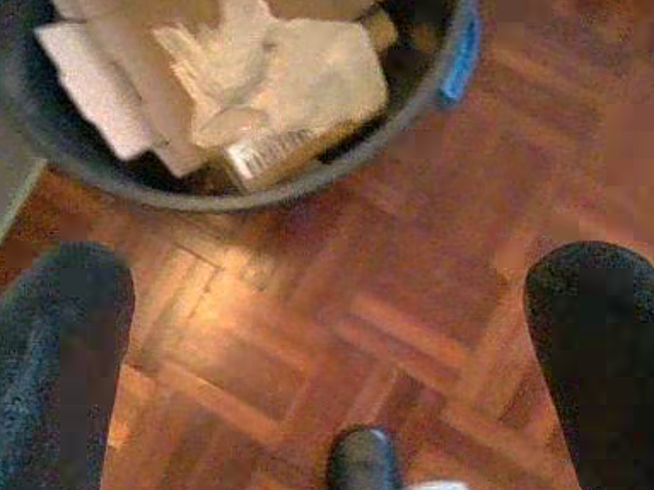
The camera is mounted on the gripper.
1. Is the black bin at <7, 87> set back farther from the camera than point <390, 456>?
no
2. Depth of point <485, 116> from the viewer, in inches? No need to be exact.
Close to 27 in.
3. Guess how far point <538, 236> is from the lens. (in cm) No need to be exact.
I'd estimate 67 cm.
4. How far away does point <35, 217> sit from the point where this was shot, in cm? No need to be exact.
It's about 67 cm away.
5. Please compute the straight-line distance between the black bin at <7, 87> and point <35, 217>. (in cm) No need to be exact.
It comes to 29 cm.
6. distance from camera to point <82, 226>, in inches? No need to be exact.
It's roughly 26 in from the lens.
